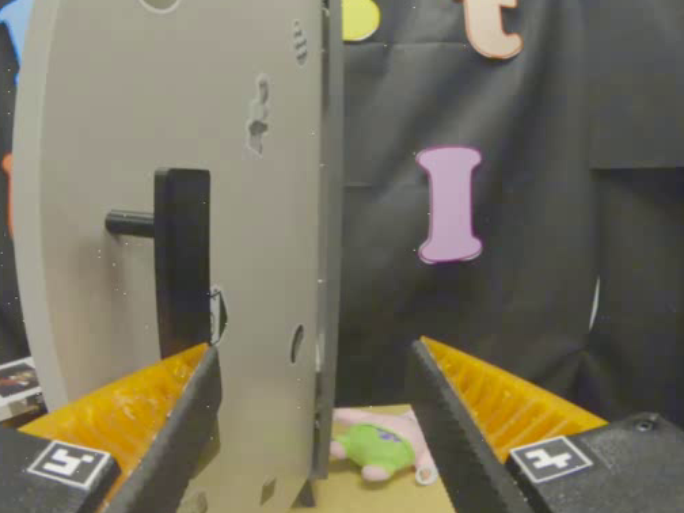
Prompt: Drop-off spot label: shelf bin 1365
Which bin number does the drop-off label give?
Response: Bin 1365

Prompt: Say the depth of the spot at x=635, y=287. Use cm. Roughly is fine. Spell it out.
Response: one hundred centimetres

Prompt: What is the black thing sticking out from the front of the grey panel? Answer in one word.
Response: Handle

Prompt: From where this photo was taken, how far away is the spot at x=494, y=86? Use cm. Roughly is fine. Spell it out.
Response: one hundred six centimetres

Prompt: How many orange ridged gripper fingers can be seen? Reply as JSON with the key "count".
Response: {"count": 2}

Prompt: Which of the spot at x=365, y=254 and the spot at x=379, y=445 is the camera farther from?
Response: the spot at x=365, y=254

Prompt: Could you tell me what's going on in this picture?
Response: A gripper with two orange fingers is in front of a grey door-like panel with a black handle, with a pink and green soft toy behind it and colourful letters on a dark backdrop.

